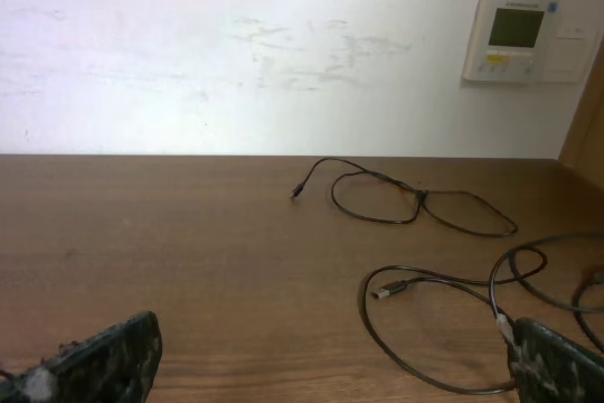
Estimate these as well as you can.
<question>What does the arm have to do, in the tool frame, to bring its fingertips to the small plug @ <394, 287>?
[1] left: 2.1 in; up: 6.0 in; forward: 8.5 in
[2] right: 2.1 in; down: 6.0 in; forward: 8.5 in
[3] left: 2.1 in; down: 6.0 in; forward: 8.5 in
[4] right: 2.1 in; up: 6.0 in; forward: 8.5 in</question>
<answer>[2] right: 2.1 in; down: 6.0 in; forward: 8.5 in</answer>
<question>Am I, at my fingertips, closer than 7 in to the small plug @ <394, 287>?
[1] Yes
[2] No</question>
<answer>[2] No</answer>
